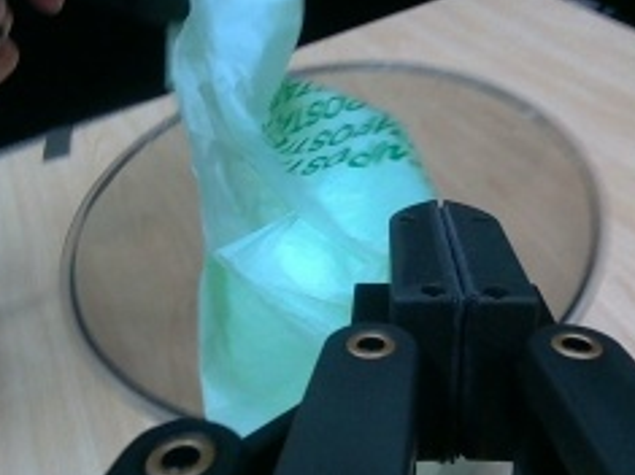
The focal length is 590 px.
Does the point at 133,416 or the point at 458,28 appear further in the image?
the point at 458,28

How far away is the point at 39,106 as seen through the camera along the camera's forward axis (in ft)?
4.080

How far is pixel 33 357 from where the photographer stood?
368 mm

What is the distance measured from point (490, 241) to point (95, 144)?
1.592 feet

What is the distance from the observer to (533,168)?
8.13 inches

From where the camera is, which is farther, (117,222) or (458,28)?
(458,28)

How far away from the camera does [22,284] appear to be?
0.415 m

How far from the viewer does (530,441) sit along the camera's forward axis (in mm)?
72

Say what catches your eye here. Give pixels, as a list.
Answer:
- film [282,174]

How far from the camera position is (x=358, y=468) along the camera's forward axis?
0.053m

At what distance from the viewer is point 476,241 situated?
95 mm

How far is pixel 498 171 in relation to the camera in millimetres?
227

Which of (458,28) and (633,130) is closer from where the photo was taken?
(633,130)

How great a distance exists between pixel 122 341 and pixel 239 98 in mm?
77

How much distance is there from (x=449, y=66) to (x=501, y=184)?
33.4 centimetres

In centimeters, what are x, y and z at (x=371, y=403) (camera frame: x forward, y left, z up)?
(6.2, -0.6, -1.7)

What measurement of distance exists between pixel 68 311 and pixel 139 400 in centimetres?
3.8

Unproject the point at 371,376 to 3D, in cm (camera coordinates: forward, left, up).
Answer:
(6.6, -0.6, -1.6)
